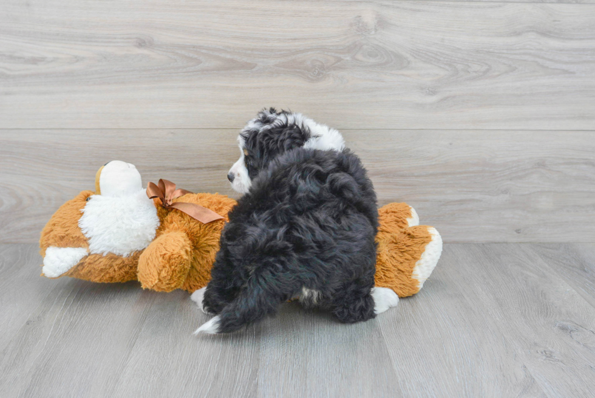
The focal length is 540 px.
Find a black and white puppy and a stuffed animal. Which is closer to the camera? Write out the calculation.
Black and white puppy: at (294, 228), depth ≈ 63.1 cm
Stuffed animal: at (191, 242), depth ≈ 73.1 cm
Comparison: 63.1 < 73.1
Closer: black and white puppy
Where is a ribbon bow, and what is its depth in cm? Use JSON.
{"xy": [184, 206], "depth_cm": 74.4}
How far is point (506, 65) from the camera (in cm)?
86.1
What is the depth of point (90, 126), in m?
0.851
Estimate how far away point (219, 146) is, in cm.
87.0
